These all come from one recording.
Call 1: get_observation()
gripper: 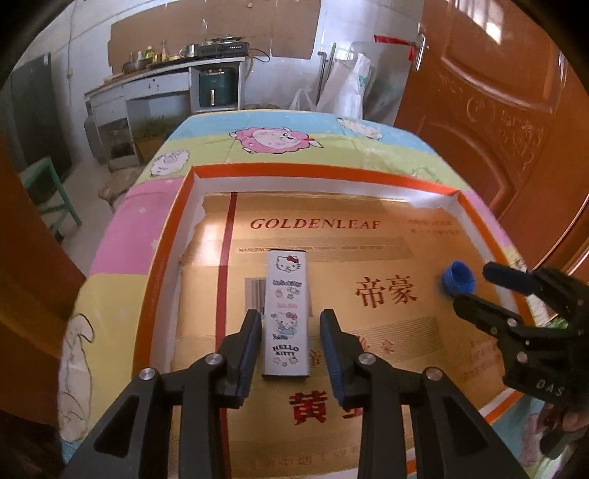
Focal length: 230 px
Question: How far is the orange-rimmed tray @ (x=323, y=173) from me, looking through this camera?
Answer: About 195 millimeters.

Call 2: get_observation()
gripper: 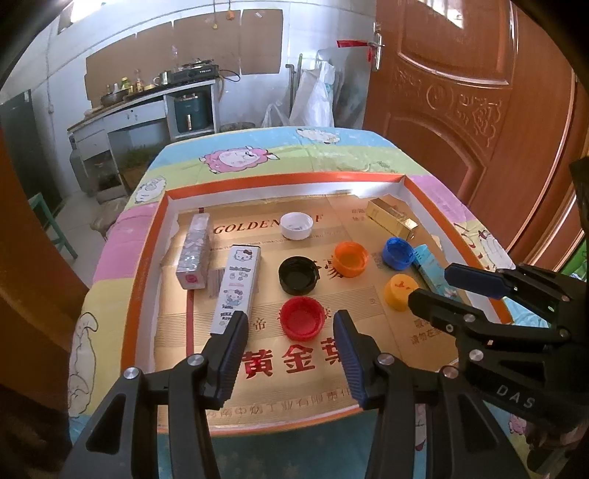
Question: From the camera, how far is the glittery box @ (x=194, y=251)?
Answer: About 167 millimeters.

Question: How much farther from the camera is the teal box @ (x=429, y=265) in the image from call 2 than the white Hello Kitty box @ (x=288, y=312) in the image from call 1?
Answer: 60 millimeters.

